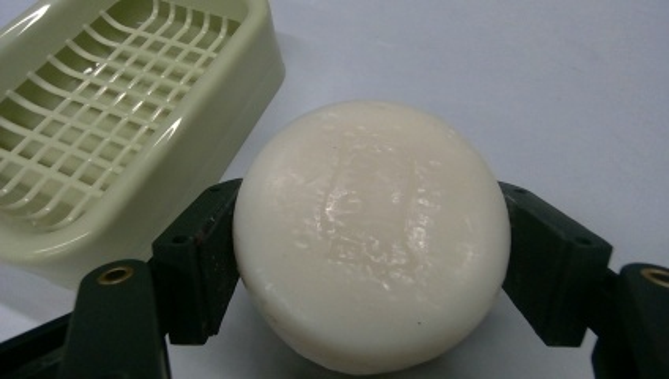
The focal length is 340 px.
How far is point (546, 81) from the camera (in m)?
0.153
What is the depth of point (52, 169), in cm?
11.3
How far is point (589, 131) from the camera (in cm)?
14.0
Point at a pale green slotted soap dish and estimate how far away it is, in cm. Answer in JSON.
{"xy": [141, 79], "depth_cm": 13.4}
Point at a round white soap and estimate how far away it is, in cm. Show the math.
Position in the image: (373, 240)
Edge pixels: (273, 139), (467, 334)
Span in the image = sqrt((467 - 273)**2 + (334 - 139)**2) = 275 px
True span ~ 5.9 cm
Depth = focal length * true span / span in the image = 340 * 5.9 / 275 = 7.3 cm
